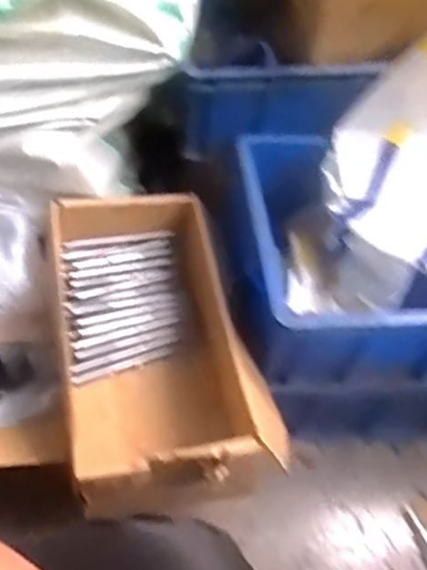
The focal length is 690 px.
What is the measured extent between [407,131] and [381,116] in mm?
45

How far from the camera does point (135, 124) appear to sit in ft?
3.13

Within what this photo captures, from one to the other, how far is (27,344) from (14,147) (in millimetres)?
248

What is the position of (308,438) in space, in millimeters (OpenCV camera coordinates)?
(119, 199, 951)

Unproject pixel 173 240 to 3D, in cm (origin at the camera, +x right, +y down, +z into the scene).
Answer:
(-5.8, -6.1, 94.4)

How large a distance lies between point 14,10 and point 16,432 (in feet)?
1.50

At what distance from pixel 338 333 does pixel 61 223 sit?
14.48 inches

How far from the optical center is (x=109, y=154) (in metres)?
0.91

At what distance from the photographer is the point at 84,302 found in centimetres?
87.3

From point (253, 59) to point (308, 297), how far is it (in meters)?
0.29

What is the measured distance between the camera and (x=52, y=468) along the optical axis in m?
0.72

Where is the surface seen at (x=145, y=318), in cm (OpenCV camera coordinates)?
(-9.1, 4.3, 89.3)

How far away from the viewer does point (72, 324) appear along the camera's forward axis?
2.769ft

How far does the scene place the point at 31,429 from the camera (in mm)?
771

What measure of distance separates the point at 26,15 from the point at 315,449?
2.126ft

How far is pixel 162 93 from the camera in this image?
0.89 meters

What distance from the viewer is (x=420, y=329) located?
76.4cm

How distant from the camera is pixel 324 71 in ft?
2.75
